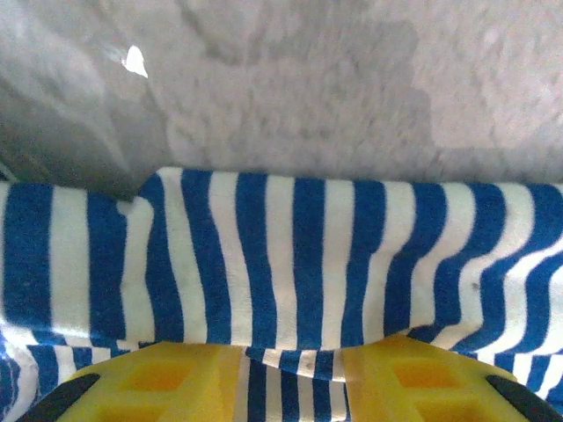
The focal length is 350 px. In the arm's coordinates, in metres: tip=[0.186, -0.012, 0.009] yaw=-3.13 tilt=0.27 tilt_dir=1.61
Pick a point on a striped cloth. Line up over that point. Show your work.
Striped cloth: pixel (294, 270)
Going straight down, the gripper lands at: (290, 341)
Error right in the image ≈ 0.000 m
Error up in the image ≈ 0.039 m
Image right, in the arm's axes = (cos(yaw), sin(yaw)) = (cos(-3.13), sin(-3.13)) = (-1.000, -0.012)
Image up, in the arm's axes = (-sin(yaw), cos(yaw)) = (0.012, -1.000)
Move = error right × image right + error up × image up = 0.000 × (-1.000, -0.012) + 0.039 × (0.012, -1.000) = (0.000, -0.039) m
Goal = tip + move = (0.186, -0.012) + (0.000, -0.039) = (0.186, -0.051) m
Distance to move = √(0.000² + (-0.039)²) = 0.039 m
Lined up before moving (within 0.02 m)? 0.039 ≥ 0.02, so no
